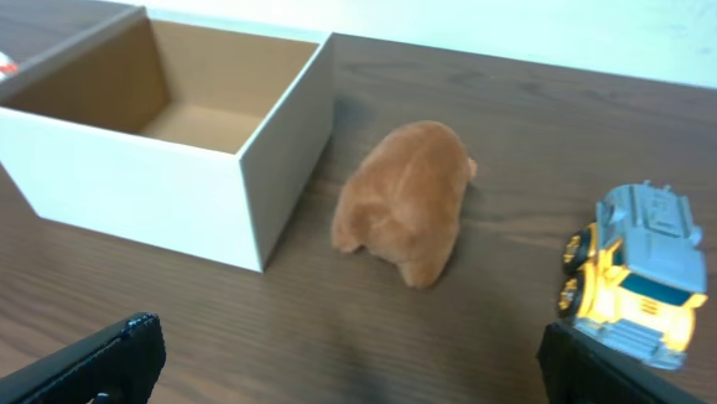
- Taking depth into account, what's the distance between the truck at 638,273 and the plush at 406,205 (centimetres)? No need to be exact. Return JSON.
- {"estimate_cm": 13}
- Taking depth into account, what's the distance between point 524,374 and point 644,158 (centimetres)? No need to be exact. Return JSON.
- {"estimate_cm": 29}
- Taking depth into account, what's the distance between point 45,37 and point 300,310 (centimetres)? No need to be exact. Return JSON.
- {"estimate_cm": 55}
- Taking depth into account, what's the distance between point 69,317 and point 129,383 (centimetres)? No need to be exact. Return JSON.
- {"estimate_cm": 21}
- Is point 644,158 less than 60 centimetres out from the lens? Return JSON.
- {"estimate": true}
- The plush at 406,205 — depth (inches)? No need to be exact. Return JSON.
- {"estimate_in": 10}
